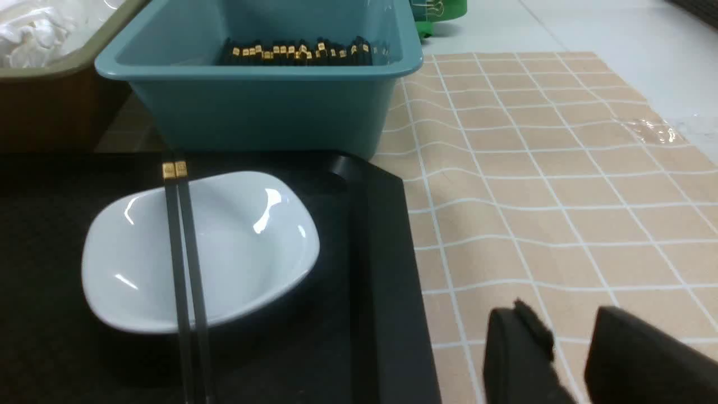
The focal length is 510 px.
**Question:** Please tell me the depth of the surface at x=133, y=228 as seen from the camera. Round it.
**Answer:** 31cm

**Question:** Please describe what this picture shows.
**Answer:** A pair of black chopsticks rests across a shallow white dish on a black surface, with a teal bin holding more gold-banded dark sticks behind it and a beige cloth with a white grid pattern to the right.

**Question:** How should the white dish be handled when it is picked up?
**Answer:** Gently, by its rim, after removing the chopsticks.

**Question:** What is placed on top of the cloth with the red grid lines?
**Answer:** The grid lines are white, not red.

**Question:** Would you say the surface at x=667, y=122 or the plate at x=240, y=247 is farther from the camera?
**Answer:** The surface at x=667, y=122

